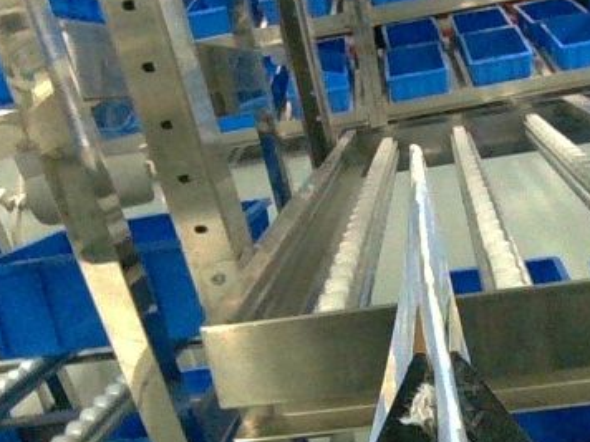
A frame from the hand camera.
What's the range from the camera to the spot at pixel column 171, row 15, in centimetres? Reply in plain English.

That's 56.8 cm.

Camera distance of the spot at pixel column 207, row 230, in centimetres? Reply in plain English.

Roughly 62.5 cm from the viewpoint.

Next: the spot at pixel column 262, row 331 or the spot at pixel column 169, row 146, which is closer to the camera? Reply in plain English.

That would be the spot at pixel column 262, row 331.

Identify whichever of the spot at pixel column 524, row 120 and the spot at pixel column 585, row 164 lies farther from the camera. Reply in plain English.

The spot at pixel column 524, row 120.

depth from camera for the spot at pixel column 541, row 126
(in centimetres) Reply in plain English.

Maybe 115.2 cm.

